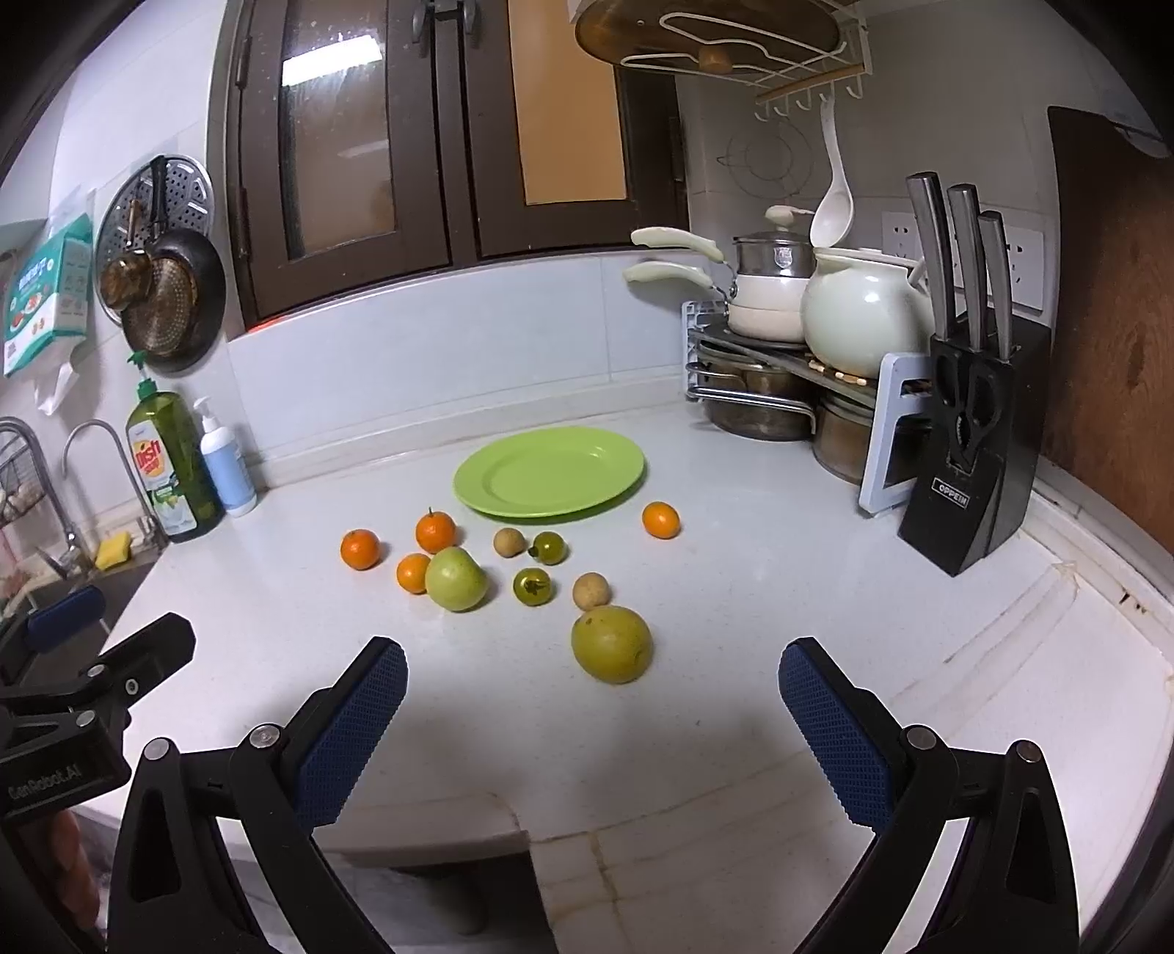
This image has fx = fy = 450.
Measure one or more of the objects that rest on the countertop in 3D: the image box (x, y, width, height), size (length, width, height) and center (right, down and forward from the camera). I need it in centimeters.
1. yellow-green round fruit: [572, 605, 81, 80]; [4.5, 3.3, 4.6]; [1.6, 10.9, 26.3] cm
2. small green tomato: [513, 568, 40, 39]; [2.8, 1.6, 2.5]; [-4.0, 8.8, 33.6] cm

